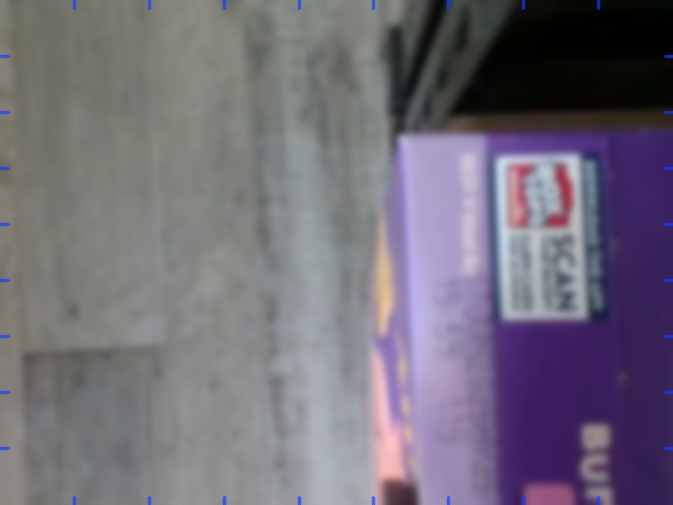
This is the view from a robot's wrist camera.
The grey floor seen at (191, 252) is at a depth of 0.386 m.
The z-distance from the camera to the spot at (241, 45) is 0.395 m.
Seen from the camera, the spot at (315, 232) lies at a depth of 0.390 m.
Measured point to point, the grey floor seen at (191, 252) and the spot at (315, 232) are 0.077 m apart.
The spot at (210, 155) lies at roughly 0.390 m from the camera.
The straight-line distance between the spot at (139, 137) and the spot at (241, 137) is 0.062 m.
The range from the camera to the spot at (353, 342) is 0.387 m.
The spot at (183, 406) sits 0.380 m from the camera.
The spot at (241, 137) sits 0.392 m from the camera.
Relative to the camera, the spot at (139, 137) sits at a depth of 0.389 m.
